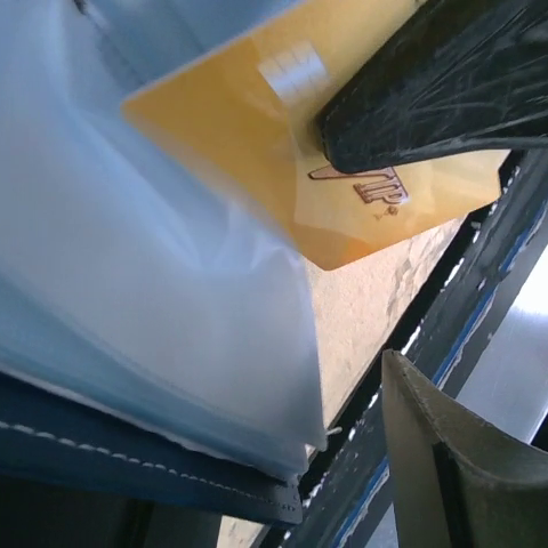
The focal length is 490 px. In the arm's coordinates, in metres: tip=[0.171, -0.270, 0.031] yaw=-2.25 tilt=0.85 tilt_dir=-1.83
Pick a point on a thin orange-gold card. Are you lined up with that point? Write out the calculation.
Thin orange-gold card: at (227, 113)
Going straight down, the gripper lands at: (254, 322)
Error right in the picture ~ -0.034 m
Error up in the picture ~ 0.078 m
Picture right, in the arm's axes = (cos(yaw), sin(yaw)) = (cos(-2.25), sin(-2.25)) = (-0.628, -0.778)
Picture up, in the arm's axes = (-sin(yaw), cos(yaw)) = (0.778, -0.628)
Move = error right * picture right + error up * picture up = -0.034 * (-0.628, -0.778) + 0.078 * (0.778, -0.628) = (0.082, -0.023) m
Goal = tip + move = (0.171, -0.270) + (0.082, -0.023) = (0.253, -0.293) m
Distance to move = sqrt(0.082**2 + (-0.023)**2) = 0.085 m
Lined up (within 0.02 m)? 0.085 >= 0.02, so no
